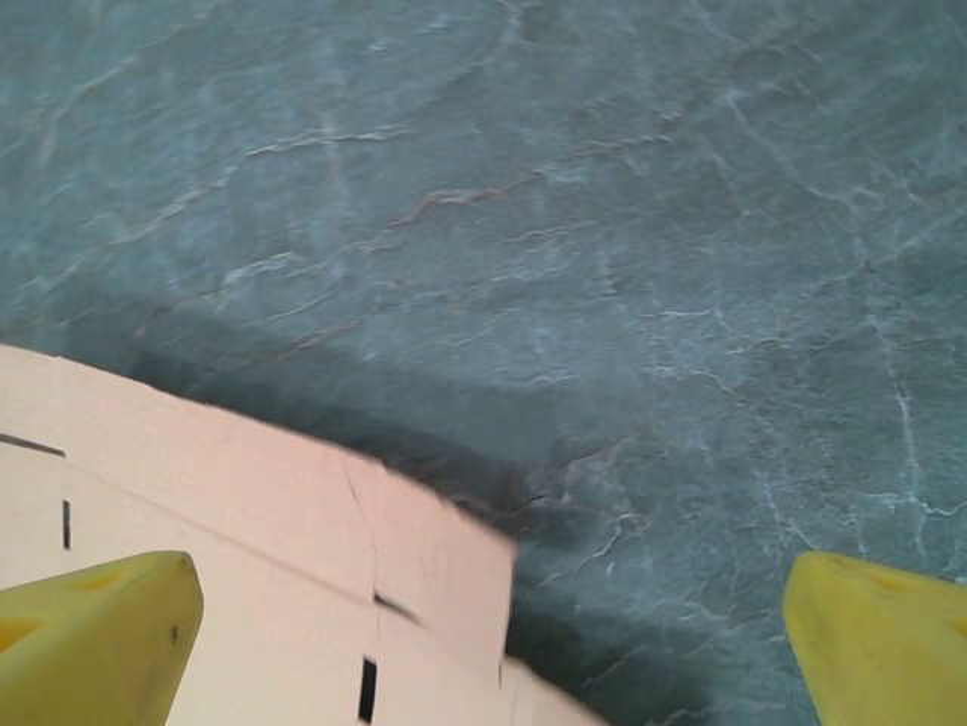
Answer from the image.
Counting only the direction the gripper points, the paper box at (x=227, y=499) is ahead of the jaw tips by 74 millimeters.
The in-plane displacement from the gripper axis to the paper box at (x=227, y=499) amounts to 81 millimeters left and 45 millimeters down.
